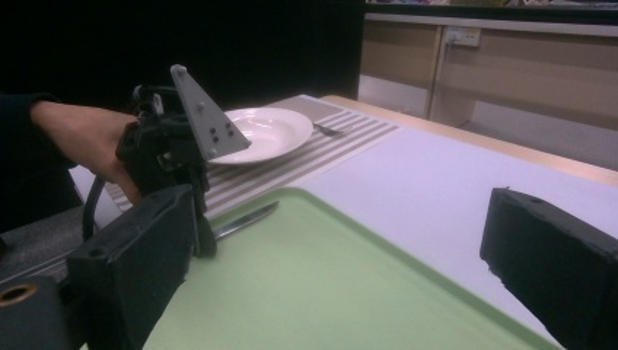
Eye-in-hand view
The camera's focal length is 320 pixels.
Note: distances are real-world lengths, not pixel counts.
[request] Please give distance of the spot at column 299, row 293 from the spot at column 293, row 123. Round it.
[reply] 33 cm
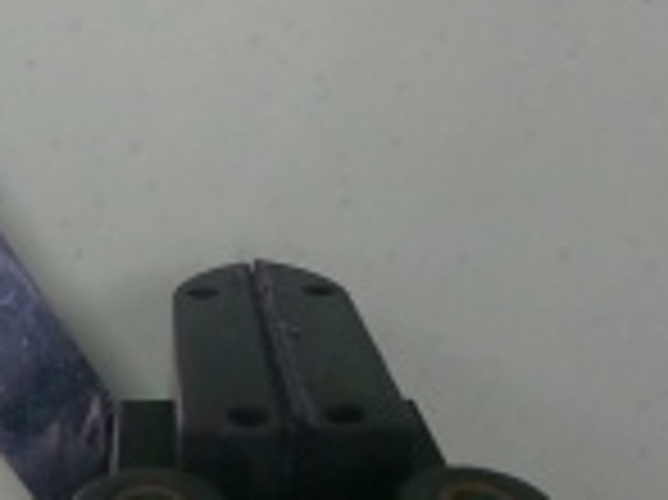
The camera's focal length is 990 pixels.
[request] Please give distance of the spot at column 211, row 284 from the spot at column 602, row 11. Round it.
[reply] 6 cm
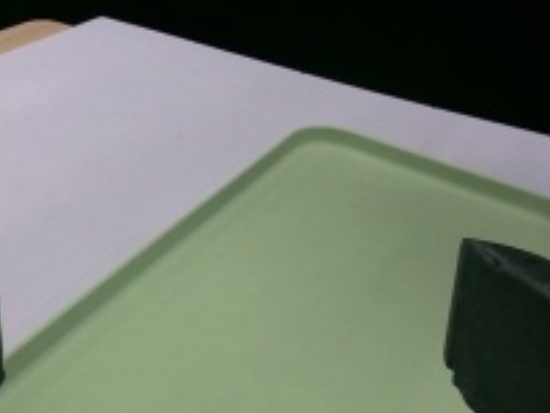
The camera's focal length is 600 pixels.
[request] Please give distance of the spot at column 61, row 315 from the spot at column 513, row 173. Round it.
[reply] 37 cm
